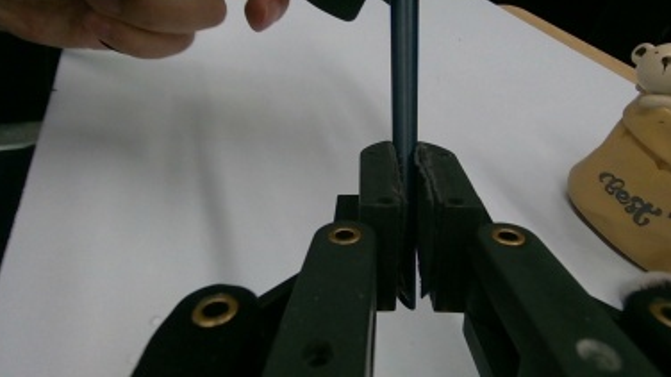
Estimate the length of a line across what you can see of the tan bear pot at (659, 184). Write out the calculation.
Real size ≈ 7.9 cm
Edge pixels: (658, 109), (658, 268)
Size in the image = 268 - 109 = 159 px
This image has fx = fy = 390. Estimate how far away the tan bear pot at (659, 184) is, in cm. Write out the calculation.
Distance = focal length × real size / size in the image = 390 × 7.9 / 159 = 19.4 cm
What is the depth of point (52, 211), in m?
0.184
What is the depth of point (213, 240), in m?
0.183
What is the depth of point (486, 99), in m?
0.327
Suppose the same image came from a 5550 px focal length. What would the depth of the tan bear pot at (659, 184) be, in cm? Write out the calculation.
Distance = focal length × real size / size in the image = 5550 × 7.9 / 159 = 275.8 cm
